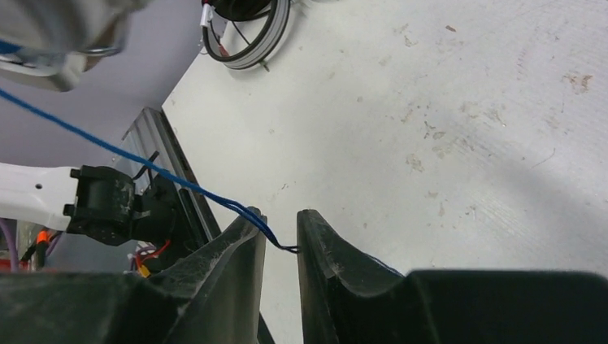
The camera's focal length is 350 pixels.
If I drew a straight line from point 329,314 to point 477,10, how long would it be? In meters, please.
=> Roughly 0.365 meters in a straight line.
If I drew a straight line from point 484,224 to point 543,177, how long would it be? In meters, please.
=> Roughly 0.053 meters in a straight line.
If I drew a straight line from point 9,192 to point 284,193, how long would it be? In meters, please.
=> Roughly 0.296 meters in a straight line.
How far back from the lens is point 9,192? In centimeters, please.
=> Roughly 35.6 centimeters.
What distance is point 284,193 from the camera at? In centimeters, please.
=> Around 41.6 centimeters.
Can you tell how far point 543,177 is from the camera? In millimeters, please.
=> I'd say 269 millimeters.
